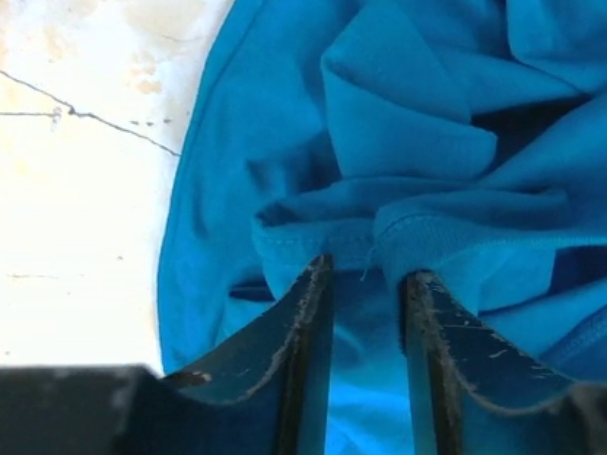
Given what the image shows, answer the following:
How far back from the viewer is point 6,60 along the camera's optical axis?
16.9 centimetres

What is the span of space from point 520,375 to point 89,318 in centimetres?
15.9

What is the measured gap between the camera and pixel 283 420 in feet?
0.254

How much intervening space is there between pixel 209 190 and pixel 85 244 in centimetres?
4.6

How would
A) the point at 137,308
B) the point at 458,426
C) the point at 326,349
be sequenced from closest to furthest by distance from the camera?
1. the point at 458,426
2. the point at 326,349
3. the point at 137,308

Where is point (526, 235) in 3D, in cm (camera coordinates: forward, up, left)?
(13.1, -0.2, -5.3)

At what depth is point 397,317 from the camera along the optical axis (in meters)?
0.146

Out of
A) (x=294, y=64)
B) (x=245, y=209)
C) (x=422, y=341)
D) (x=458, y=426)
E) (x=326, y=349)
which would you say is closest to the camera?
(x=458, y=426)

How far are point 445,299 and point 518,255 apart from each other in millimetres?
51

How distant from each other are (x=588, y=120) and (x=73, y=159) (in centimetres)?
15.0

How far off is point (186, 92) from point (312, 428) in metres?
0.107

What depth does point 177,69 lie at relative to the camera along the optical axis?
0.171 meters

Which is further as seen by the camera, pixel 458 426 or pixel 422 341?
pixel 422 341

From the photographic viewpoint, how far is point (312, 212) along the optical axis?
0.153m

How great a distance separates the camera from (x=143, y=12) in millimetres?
165

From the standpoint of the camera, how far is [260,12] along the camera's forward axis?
0.513 feet

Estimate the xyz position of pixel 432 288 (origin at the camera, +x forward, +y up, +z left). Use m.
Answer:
(0.121, -0.013, -0.028)

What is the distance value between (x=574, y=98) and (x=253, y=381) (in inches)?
4.94

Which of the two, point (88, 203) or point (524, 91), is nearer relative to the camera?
point (524, 91)

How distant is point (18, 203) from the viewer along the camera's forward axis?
0.604 ft

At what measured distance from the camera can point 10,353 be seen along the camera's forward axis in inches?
7.98

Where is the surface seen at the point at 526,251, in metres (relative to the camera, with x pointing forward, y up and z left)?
(0.154, -0.007, -0.062)

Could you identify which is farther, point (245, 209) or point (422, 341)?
point (245, 209)
